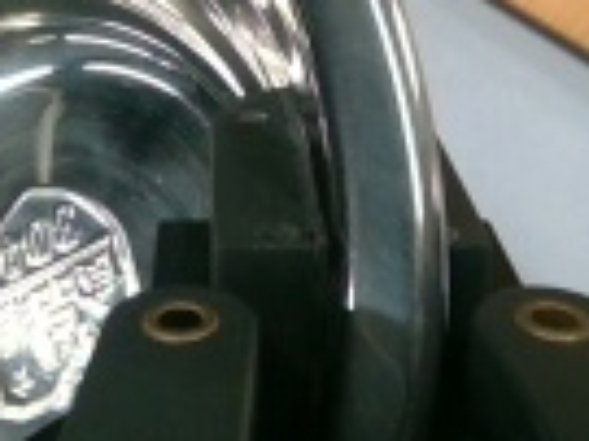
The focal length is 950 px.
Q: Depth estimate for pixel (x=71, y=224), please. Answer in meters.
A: 0.133
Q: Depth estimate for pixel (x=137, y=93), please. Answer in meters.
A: 0.129
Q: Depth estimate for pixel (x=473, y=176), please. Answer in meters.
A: 0.144
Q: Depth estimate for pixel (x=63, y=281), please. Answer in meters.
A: 0.133
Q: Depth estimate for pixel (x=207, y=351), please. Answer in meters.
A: 0.067
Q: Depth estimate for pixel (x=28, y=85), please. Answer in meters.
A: 0.140
